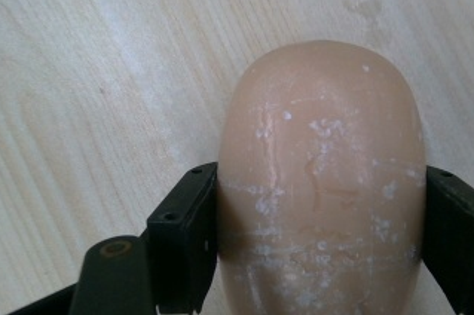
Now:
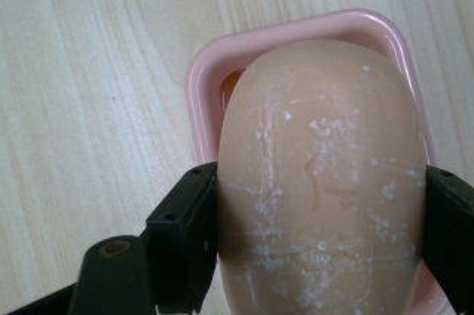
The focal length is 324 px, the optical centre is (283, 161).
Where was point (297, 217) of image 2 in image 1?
moved
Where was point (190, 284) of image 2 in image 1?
on the gripper
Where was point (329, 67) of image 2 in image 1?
moved
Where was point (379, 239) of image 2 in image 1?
moved
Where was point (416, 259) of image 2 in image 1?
on the gripper
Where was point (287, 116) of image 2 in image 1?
moved
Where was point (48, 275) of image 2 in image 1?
out of view
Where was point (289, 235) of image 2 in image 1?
moved
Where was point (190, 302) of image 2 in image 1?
on the gripper
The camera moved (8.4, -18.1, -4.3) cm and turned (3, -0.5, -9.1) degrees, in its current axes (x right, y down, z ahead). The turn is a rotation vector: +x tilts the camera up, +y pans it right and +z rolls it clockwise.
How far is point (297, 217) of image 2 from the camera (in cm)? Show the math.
Same point in image 1: it moved, so can't triangulate
Depth by eye ≈ 7.2 cm
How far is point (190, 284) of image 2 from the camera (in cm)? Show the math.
Same point in image 1: it moves with the camera, so can't triangulate
Depth by eye ≈ 6.8 cm
